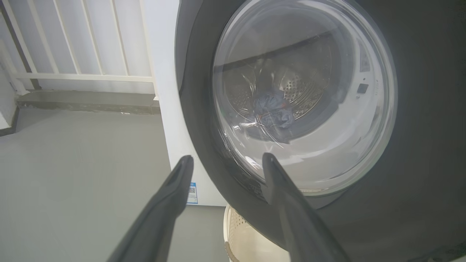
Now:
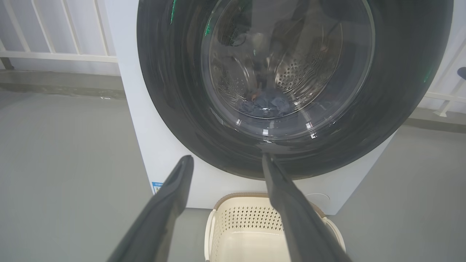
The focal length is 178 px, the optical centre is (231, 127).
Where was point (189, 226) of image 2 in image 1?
[207, 222]
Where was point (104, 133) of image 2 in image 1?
[125, 144]
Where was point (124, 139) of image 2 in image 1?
[144, 149]
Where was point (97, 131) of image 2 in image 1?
[119, 142]
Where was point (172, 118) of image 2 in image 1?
[196, 124]
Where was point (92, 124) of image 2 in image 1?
[114, 137]
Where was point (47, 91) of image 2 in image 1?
[71, 108]
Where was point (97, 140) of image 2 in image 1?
[119, 150]
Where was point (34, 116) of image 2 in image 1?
[61, 130]
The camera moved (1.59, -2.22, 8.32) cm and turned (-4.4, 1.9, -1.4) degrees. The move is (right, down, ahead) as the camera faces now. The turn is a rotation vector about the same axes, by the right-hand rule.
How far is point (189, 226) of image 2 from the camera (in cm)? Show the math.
Same point in image 1: (207, 222)
Lens distortion: small
With the camera's turn undone = (207, 222) rotated by (4.4, -1.9, 1.4) degrees = (200, 205)
Shift in y = 205 - 226 = -21 px
Pixels from centre = 205 - 127 = 78 px
Depth = (focal length · move down - pixels from centre · move ahead) / shift = (178 · (-2.22) - 78 · 8.32) / (-21) = (-395.16 - 648.96) / (-21) = -1044.12 / (-21) = 49.7 cm
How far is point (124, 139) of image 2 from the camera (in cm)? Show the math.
Same point in image 1: (144, 149)
Lens distortion: small
With the camera's turn undone = (144, 149) rotated by (4.4, -1.9, 1.4) degrees = (137, 133)
Shift in x = 137 - 124 = 13 px
Pixels from centre = 137 - 231 = -94 px
Depth = (focal length · move right - pixels from centre · move ahead) / shift = (178 · 1.59 - (-94) · 8.32) / 13 = (283.02 - (-782.08)) / 13 = 1065.1 / 13 = 81.9 cm
